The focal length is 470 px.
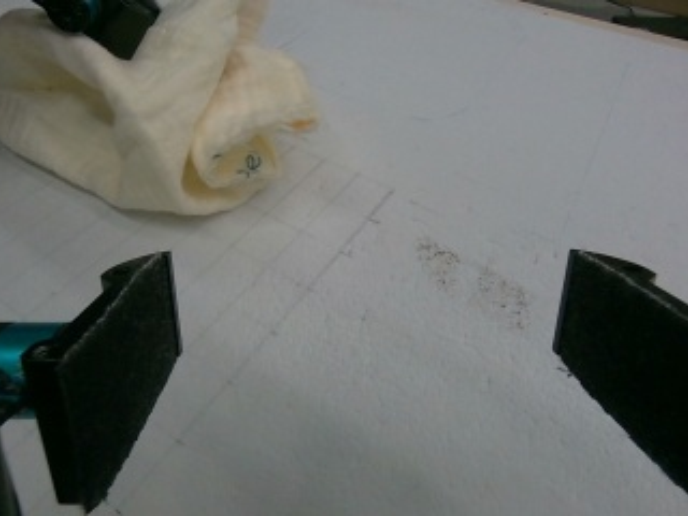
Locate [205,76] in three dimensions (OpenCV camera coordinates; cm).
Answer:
(-5.7, -7.5, 18.9)

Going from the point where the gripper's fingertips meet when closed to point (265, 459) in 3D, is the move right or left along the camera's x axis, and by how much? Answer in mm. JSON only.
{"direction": "left", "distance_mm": 26}

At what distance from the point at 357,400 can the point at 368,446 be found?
0.015m

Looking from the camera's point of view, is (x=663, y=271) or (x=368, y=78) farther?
(x=368, y=78)

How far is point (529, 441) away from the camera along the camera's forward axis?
0.487 ft

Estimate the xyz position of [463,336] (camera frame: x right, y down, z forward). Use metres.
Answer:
(0.043, 0.028, 0.172)

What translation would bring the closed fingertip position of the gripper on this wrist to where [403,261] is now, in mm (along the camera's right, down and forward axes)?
(22, -5, 82)

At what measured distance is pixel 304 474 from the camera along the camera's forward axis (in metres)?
0.137

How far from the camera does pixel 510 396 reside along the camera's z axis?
158 mm

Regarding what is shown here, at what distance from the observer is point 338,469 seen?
0.138 meters

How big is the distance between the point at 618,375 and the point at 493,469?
71mm

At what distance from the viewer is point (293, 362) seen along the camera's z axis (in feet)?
0.526

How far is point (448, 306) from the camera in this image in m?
0.181

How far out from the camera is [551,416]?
155mm

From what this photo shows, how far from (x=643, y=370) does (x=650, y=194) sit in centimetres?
18.9

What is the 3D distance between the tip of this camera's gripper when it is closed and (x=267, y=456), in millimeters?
65

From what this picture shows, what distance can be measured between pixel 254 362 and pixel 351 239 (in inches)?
2.71

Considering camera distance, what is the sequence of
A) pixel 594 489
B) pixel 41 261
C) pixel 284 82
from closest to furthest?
pixel 594 489 < pixel 41 261 < pixel 284 82

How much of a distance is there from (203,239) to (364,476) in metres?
0.113

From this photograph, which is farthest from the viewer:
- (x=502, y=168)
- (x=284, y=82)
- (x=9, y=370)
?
(x=502, y=168)

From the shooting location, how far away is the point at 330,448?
0.142 m

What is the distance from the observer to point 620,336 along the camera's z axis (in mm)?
84

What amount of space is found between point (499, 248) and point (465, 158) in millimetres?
63

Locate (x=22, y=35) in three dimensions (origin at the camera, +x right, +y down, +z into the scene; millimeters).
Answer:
(-140, -97, 194)

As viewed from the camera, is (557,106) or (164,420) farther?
(557,106)

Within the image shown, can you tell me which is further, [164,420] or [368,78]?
[368,78]

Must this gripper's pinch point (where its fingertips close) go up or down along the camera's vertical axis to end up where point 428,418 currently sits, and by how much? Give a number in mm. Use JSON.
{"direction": "down", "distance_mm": 45}
